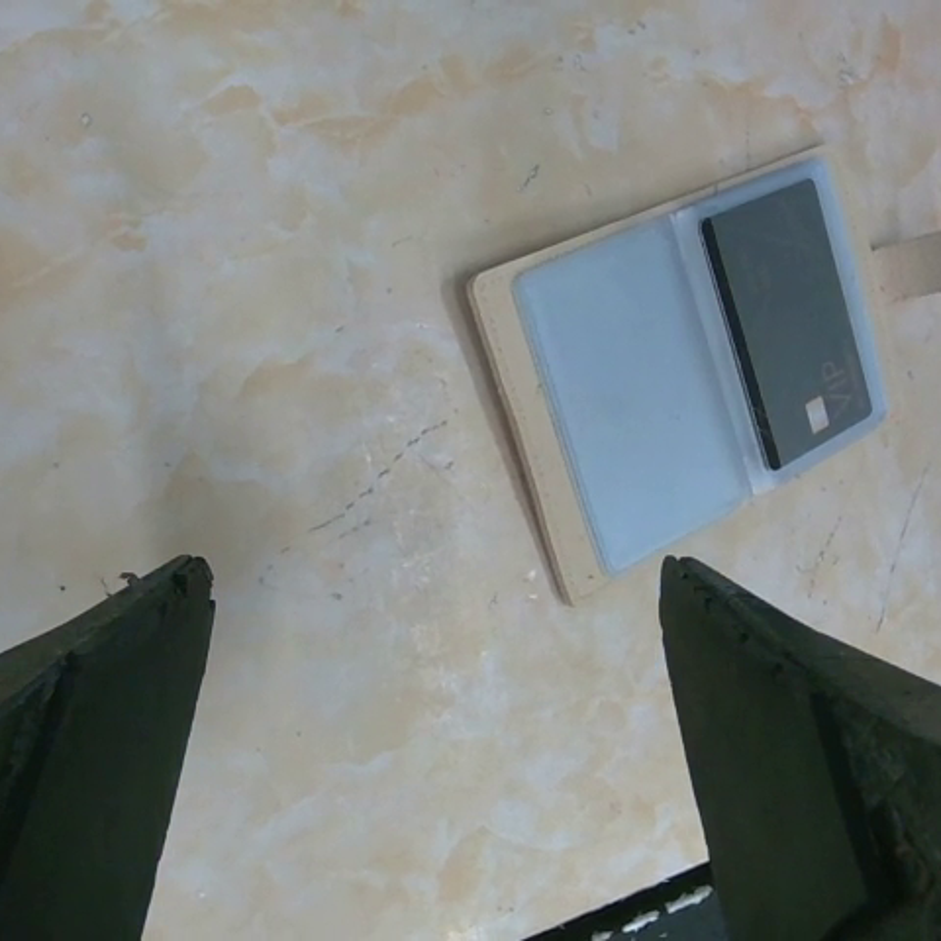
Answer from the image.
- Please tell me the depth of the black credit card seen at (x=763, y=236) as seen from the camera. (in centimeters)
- 27.3 centimeters
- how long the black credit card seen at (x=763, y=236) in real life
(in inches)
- 3.3 inches
